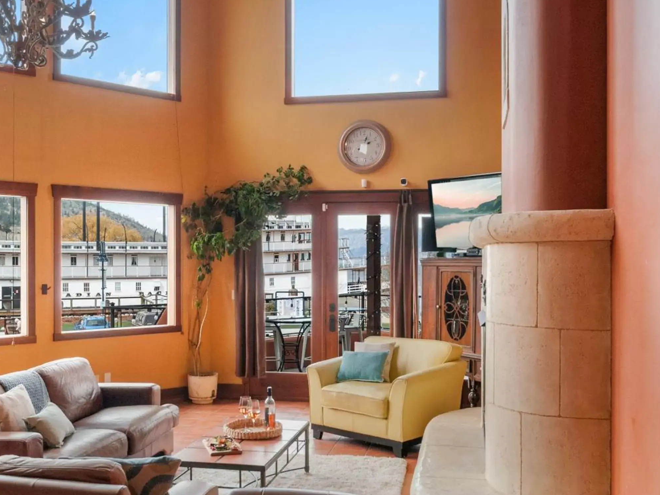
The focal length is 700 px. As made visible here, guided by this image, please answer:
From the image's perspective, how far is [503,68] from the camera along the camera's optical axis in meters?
4.11

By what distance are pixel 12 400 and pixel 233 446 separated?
142 cm

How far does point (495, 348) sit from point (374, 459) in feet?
8.81

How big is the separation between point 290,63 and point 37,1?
4857 millimetres

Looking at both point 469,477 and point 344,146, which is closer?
point 469,477

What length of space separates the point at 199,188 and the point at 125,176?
38.1 inches

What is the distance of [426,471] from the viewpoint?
12.1ft

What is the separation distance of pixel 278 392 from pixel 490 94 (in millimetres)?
4079

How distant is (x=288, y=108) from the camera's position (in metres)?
8.09

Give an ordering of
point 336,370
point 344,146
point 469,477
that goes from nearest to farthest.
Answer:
point 469,477
point 336,370
point 344,146

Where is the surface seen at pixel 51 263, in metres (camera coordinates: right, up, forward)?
(-2.81, -0.16, 7.01)

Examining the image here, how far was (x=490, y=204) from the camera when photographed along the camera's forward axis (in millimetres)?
6946

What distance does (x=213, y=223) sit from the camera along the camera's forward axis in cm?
808

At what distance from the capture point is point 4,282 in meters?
6.79

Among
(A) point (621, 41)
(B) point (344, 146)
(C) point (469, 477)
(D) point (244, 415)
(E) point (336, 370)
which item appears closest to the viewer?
(A) point (621, 41)

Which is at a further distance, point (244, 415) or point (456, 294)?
point (456, 294)

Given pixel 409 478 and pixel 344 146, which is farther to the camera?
pixel 344 146

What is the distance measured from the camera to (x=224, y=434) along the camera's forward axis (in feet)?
16.1

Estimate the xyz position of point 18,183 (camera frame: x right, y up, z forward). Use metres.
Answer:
(-3.03, 0.62, 6.72)

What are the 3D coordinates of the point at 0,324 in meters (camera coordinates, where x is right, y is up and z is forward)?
(-3.20, -0.74, 6.74)

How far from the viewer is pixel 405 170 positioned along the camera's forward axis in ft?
25.6

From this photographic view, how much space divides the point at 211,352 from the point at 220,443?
12.3ft

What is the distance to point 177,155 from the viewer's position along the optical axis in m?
7.99
